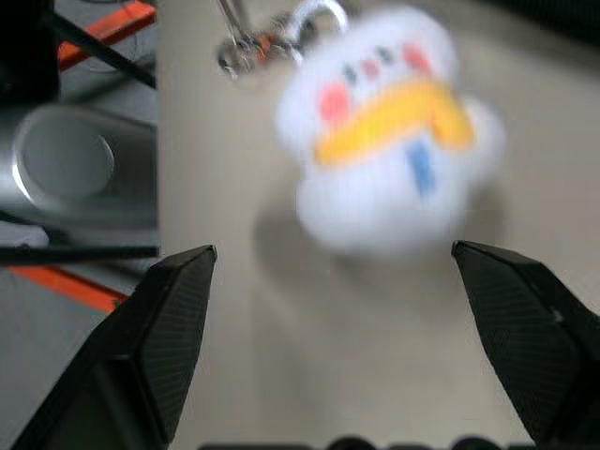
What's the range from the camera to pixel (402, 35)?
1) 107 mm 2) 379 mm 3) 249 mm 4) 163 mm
1
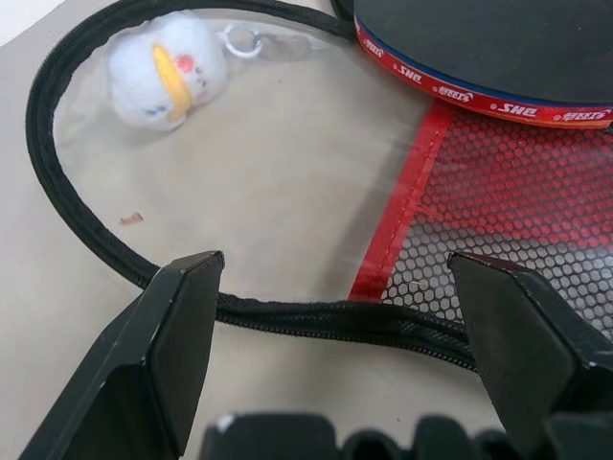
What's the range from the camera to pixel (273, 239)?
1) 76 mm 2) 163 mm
2
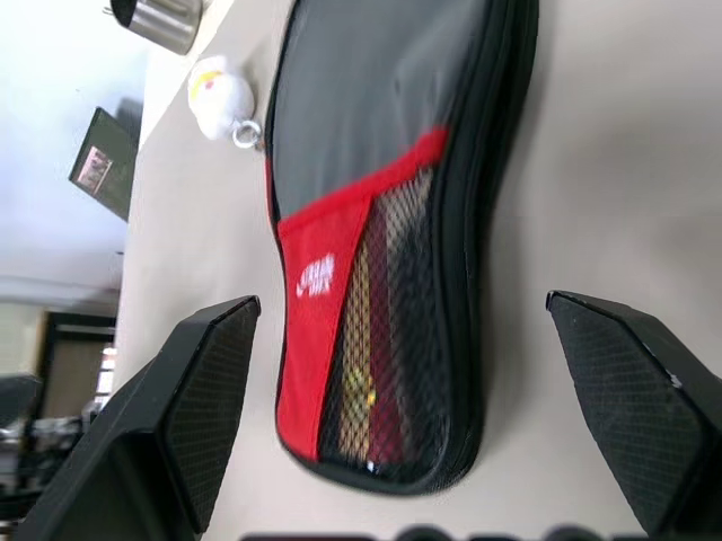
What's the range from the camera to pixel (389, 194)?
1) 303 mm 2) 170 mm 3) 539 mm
2
